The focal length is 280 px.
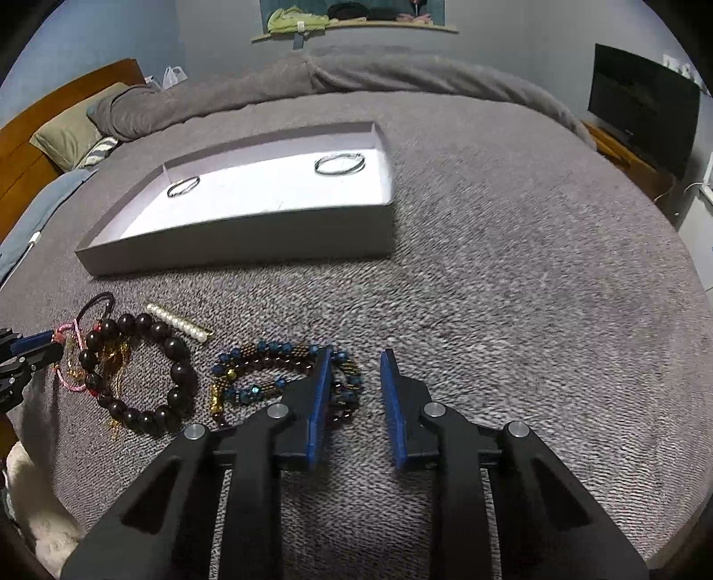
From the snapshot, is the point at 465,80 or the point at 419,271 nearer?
the point at 419,271

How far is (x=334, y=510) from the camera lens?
94 mm

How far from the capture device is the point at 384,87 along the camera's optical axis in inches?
22.18

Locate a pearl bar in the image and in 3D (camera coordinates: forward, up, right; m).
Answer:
[178, 322], at (0.137, -0.018, -0.103)

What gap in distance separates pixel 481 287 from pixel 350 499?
5.06 inches

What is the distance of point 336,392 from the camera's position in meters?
0.122

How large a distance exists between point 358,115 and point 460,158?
0.800 ft

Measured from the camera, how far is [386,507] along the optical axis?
0.093 meters

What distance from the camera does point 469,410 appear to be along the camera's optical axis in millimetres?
112

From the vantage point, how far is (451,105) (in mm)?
453

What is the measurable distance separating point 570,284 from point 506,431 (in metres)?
0.134

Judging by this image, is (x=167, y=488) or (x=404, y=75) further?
(x=404, y=75)

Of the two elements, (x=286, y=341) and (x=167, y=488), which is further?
(x=286, y=341)

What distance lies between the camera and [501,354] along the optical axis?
12.3 cm

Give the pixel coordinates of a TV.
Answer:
(641, 107)

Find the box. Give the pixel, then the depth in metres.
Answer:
[249,250], 0.159 metres

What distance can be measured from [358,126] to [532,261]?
228 mm

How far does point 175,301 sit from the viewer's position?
0.151 metres

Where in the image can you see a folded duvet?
[356,76]

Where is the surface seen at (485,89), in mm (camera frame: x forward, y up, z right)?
(509, 529, 346)

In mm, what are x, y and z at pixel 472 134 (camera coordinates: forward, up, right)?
(319, 227, 171)
